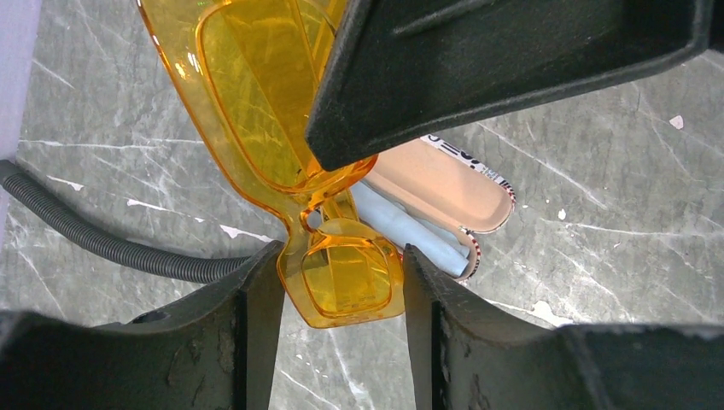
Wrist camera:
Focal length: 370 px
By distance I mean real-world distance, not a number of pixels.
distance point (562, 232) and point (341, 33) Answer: Approximately 11.1 inches.
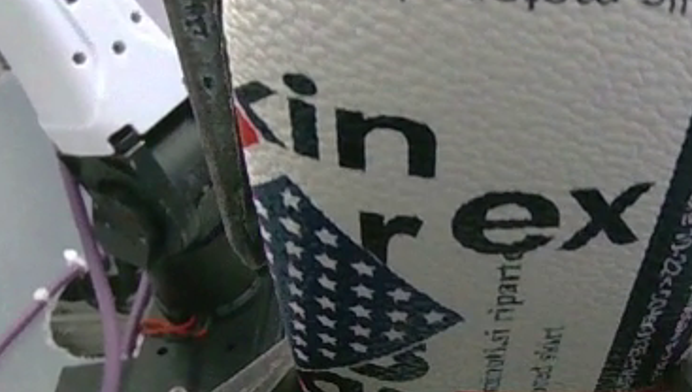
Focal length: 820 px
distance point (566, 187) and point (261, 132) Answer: Approximately 1.2 inches.
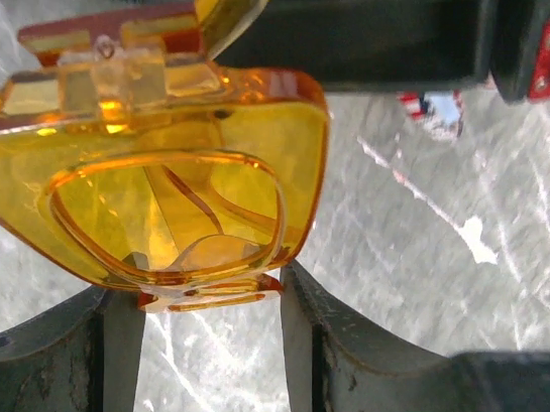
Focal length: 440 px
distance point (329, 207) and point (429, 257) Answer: Approximately 2.7 inches.
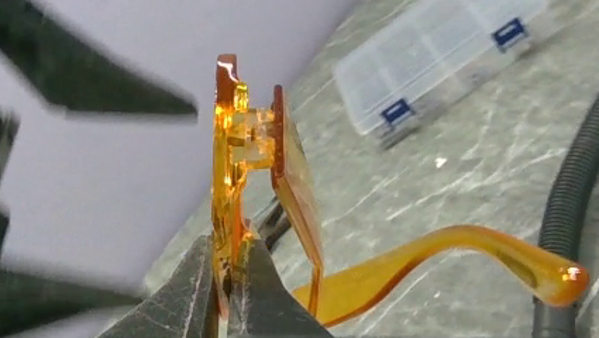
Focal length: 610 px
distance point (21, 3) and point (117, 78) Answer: Approximately 1.8 inches.
